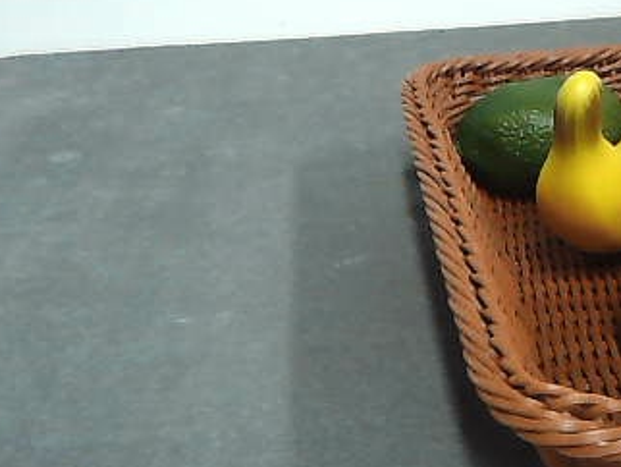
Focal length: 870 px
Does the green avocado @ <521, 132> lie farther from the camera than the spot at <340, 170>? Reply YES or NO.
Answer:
NO
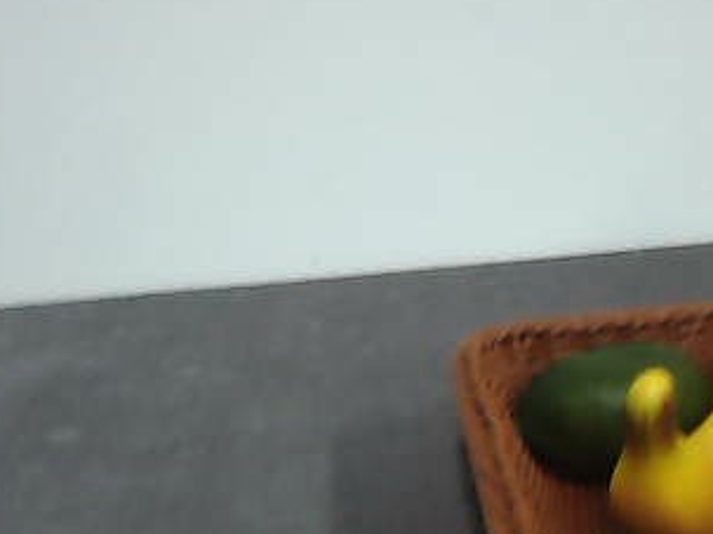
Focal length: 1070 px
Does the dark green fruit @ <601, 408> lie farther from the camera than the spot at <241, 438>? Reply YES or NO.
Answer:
NO
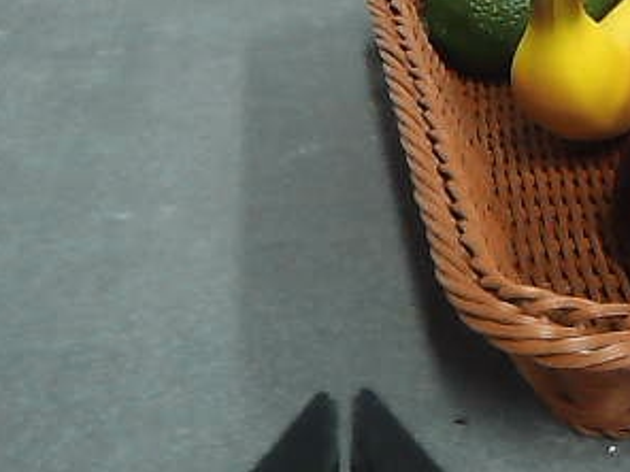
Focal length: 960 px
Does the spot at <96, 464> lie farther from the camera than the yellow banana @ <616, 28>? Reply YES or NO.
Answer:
NO
